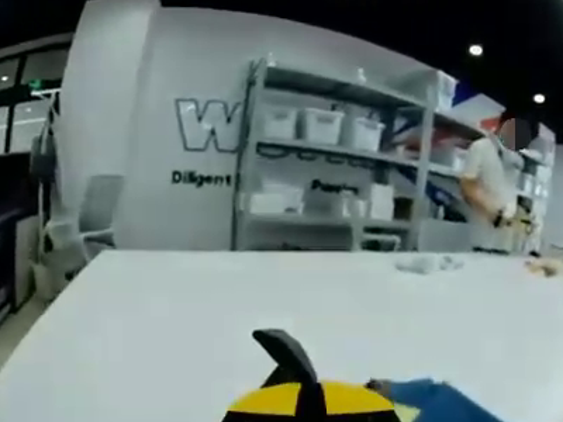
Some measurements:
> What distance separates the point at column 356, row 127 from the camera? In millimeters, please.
2182 mm
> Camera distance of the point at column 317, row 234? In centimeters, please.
280.9 cm
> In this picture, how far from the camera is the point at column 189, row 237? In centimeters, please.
256.6 cm
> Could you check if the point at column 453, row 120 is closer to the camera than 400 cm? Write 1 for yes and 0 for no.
1
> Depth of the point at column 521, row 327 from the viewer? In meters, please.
0.523 m
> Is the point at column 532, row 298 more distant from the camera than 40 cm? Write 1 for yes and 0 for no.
1
